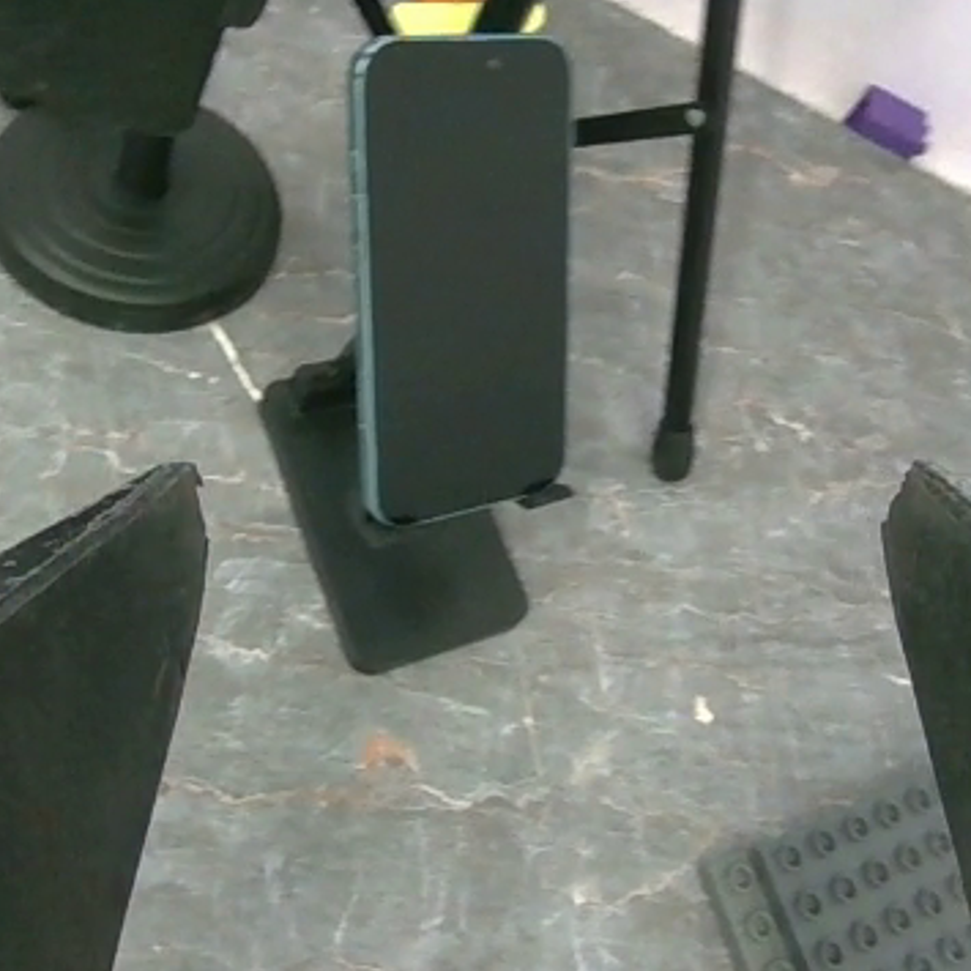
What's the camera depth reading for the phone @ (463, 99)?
~333 mm

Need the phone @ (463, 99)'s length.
~142 mm

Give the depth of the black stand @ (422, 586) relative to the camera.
~424 mm

